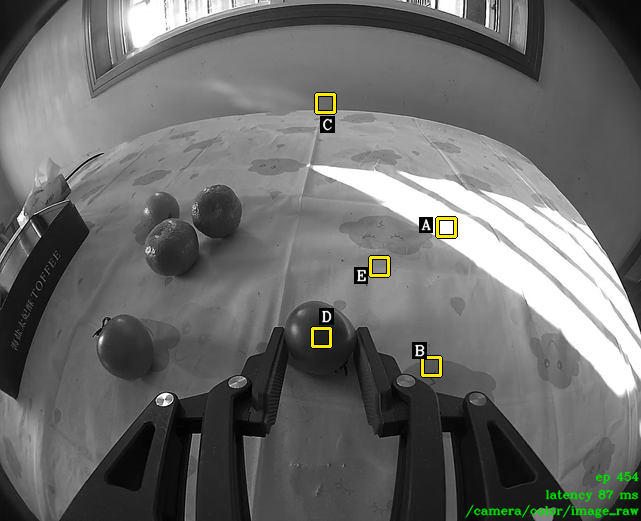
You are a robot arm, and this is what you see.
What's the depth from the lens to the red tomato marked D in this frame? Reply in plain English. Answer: From the lens, the red tomato marked D is about 0.100 metres away.
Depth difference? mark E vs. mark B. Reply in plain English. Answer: Mark E sits deeper in the scene than mark B, by 0.044 metres.
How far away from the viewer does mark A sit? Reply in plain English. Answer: The distance between the lens and mark A is 0.187 metres.
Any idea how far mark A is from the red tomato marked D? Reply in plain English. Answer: The Euclidean distance from mark A to the red tomato marked D measures 0.153 metres.
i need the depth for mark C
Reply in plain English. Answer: Measured from the camera, mark C is 0.552 metres away.
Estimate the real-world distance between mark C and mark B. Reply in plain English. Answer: The actual distance between mark C and mark B is close to 0.668 metres.
